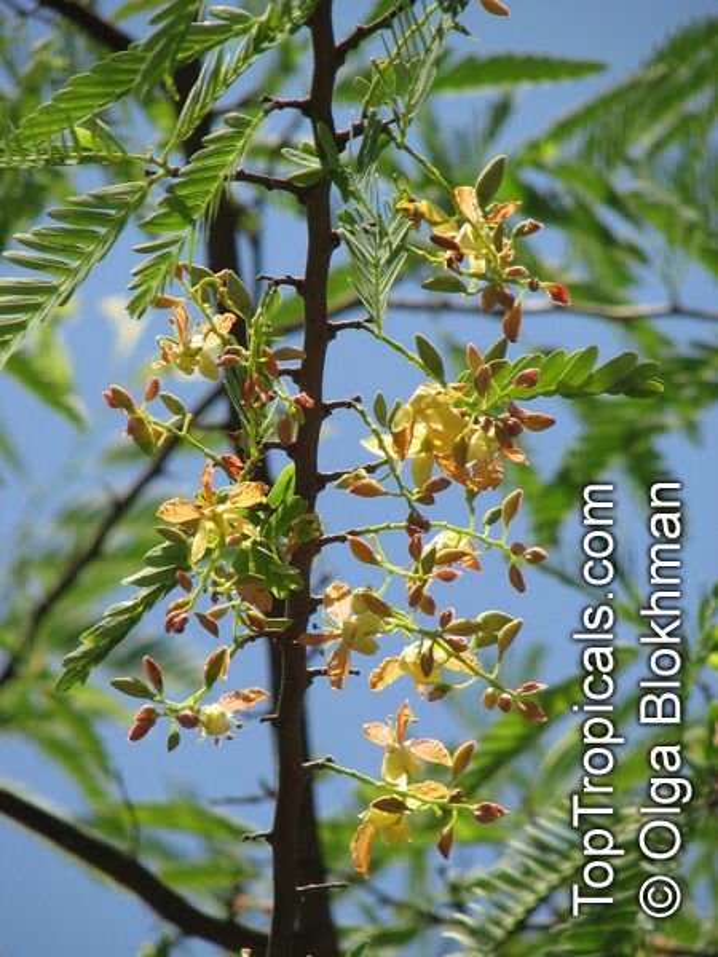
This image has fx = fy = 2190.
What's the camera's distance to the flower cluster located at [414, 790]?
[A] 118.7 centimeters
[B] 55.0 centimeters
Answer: [B] 55.0 centimeters
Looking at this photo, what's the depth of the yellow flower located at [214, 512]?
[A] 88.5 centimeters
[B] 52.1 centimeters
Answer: [B] 52.1 centimeters
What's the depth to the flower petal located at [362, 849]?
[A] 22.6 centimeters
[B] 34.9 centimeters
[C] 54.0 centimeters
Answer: [C] 54.0 centimeters
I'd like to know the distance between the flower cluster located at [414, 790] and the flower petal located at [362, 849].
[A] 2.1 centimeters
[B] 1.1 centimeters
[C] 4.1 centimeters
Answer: [A] 2.1 centimeters
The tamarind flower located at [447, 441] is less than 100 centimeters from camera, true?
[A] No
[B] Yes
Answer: [B] Yes
